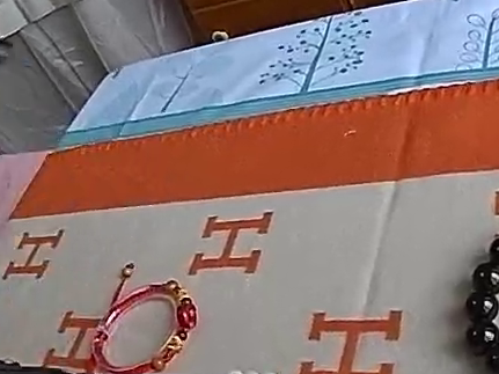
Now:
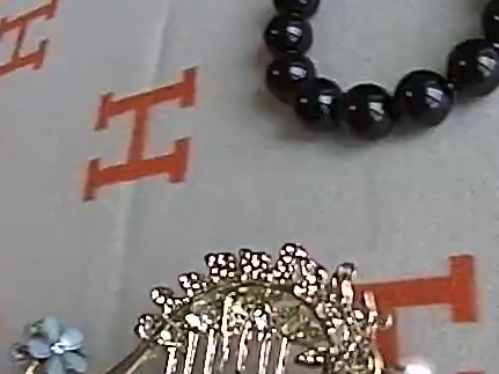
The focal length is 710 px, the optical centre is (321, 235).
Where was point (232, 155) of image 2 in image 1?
out of view
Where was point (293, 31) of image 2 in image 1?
[487, 305]
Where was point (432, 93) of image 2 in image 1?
out of view
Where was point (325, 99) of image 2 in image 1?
out of view
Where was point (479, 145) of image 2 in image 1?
out of view
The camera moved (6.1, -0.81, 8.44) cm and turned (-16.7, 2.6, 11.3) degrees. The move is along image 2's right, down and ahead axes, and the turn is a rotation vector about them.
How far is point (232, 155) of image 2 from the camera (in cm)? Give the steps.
Same point in image 1: out of view, so can't triangulate
Depth ≈ 21.1 cm
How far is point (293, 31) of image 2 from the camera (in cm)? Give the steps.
Same point in image 1: (487, 305)
Lens distortion: too large to triangulate
Depth ≈ 20.4 cm
